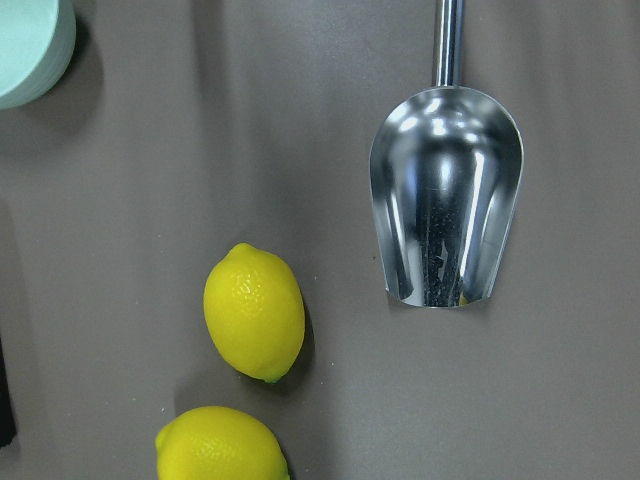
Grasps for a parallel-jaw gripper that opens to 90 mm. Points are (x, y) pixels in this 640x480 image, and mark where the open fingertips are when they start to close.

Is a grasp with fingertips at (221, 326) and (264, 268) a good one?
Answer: No

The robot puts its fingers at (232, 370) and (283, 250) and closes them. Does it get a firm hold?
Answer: Yes

